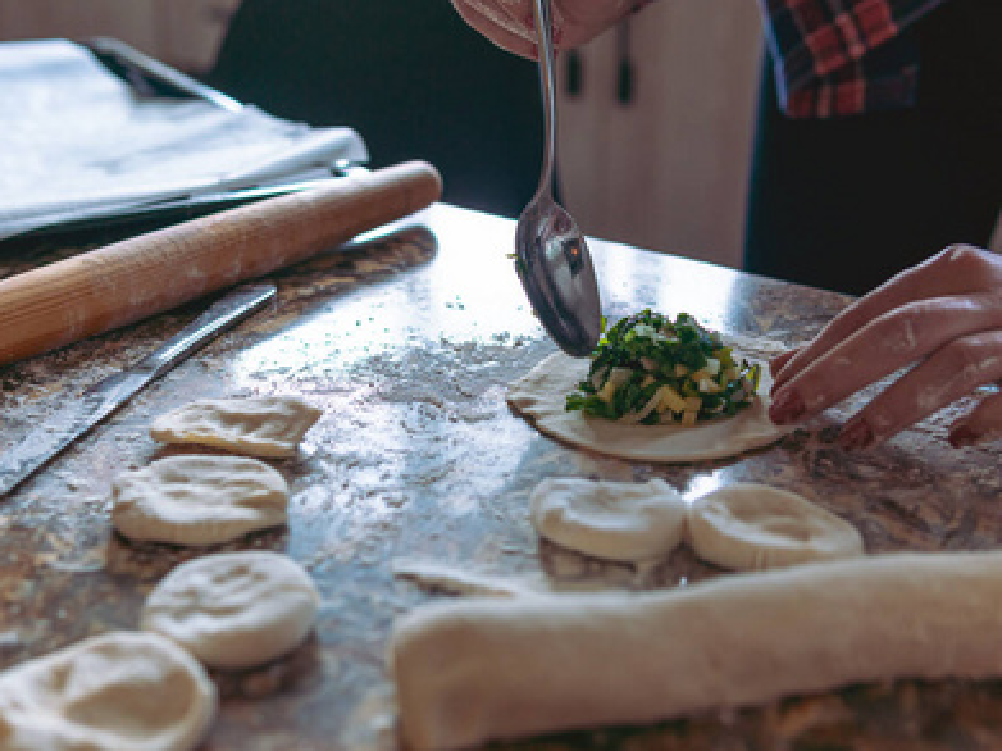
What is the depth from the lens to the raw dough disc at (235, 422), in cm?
45.8
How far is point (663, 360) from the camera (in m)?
0.479
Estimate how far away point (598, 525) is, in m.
0.395
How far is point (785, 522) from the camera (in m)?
0.390
